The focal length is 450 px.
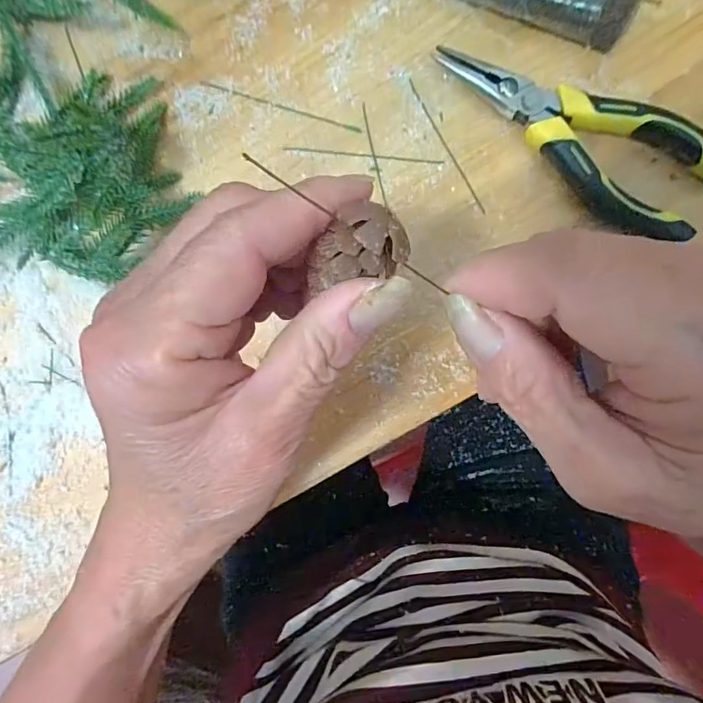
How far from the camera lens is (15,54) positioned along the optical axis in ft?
0.868

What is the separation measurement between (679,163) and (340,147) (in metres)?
0.179

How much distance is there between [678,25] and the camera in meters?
0.244

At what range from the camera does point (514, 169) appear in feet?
0.808

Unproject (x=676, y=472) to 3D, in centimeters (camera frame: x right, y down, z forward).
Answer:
(8.0, 3.0, 11.0)

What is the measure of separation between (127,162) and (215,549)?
0.204 meters

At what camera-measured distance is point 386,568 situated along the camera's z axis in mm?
312

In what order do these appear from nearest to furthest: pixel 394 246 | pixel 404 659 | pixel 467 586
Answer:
pixel 394 246 → pixel 404 659 → pixel 467 586

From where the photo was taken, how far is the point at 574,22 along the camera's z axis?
233mm

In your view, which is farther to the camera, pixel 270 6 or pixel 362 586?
pixel 362 586

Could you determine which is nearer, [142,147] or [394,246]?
[394,246]

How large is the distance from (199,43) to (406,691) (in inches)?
14.68

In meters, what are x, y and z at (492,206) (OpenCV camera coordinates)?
(0.078, -0.080, 0.246)

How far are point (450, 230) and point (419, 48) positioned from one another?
0.352 feet

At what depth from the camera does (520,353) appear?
0.396 feet

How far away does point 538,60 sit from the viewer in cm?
25.0

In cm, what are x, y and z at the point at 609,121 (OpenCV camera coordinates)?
(13.2, -11.8, 23.0)

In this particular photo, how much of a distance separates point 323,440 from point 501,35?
9.80 inches

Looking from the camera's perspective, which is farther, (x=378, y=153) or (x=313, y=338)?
(x=378, y=153)

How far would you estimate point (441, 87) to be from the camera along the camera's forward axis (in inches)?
9.92

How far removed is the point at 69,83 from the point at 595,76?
1.010 feet

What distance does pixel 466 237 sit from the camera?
0.804 feet

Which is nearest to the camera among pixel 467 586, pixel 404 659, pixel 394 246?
pixel 394 246
